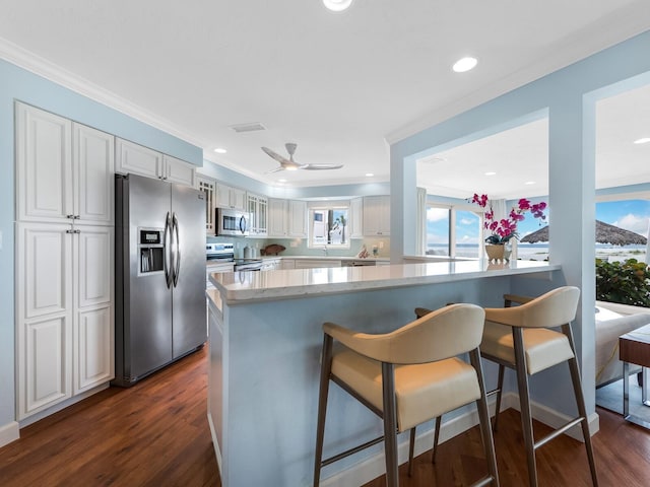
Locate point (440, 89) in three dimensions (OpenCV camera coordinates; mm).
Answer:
(951, -1269, 2477)

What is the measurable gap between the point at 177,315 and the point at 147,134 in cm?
181

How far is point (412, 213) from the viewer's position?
3.44m

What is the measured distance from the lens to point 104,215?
2.52 metres

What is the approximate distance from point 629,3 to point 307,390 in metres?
2.58

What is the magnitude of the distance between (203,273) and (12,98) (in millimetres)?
2047

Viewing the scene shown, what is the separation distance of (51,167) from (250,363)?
2.16 m

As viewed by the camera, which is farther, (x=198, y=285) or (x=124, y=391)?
(x=198, y=285)

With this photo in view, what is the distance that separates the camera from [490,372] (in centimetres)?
217

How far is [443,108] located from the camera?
9.16 ft

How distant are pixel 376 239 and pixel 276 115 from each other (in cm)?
370

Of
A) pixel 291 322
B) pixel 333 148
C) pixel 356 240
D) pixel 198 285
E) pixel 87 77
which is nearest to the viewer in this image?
pixel 291 322

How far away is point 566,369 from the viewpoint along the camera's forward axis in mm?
1974

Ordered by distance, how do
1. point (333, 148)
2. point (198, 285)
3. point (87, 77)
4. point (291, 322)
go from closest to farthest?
point (291, 322) → point (87, 77) → point (198, 285) → point (333, 148)

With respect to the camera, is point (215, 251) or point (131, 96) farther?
point (215, 251)

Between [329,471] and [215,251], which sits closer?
[329,471]

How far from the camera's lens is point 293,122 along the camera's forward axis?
316cm

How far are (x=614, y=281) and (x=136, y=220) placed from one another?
5.81 m

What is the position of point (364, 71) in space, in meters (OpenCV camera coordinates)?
(0.29, -1.27, 2.21)

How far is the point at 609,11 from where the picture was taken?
1.63m

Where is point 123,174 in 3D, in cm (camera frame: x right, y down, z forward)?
(-180, -62, 268)

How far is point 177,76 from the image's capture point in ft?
7.47

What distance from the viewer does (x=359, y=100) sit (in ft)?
8.81
